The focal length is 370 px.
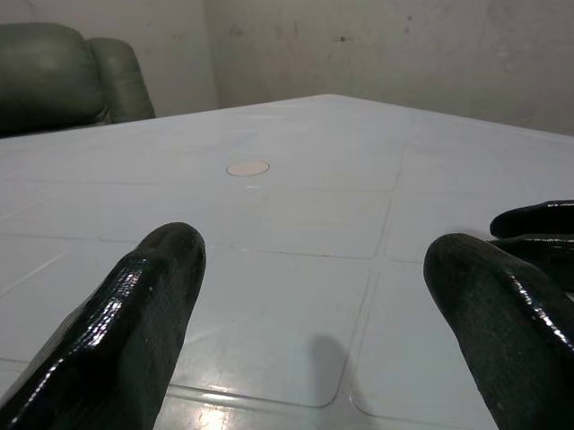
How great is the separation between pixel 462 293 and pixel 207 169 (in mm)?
370

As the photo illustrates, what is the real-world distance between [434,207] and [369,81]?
676 millimetres

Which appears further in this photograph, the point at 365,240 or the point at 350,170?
the point at 350,170

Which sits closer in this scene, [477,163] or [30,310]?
[30,310]

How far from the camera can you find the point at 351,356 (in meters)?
0.173

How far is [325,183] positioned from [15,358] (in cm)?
27.5

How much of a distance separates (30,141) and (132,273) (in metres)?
0.808

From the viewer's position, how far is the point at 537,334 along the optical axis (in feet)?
0.201

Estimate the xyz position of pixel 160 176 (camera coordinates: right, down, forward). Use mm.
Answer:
(-145, -41, 408)

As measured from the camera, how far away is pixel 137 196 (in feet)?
1.187

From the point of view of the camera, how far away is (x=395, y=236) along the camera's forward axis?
10.51 inches

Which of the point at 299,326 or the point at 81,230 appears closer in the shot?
the point at 299,326

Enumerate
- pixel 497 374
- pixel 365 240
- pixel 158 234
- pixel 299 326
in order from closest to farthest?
pixel 497 374 → pixel 158 234 → pixel 299 326 → pixel 365 240

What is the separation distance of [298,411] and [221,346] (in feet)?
0.173

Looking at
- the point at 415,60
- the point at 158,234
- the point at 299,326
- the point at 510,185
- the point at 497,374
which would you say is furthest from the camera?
the point at 415,60

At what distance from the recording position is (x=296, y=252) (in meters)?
0.256

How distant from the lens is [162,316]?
7.2 centimetres

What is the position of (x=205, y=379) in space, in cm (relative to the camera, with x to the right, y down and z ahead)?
(-3.8, 7.6, 16.5)

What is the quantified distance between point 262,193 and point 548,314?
30.1 centimetres

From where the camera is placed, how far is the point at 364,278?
0.226m

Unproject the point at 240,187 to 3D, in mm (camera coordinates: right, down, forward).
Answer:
(-50, -26, 369)

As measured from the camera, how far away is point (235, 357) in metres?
0.175

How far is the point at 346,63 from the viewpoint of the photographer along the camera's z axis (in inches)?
36.72
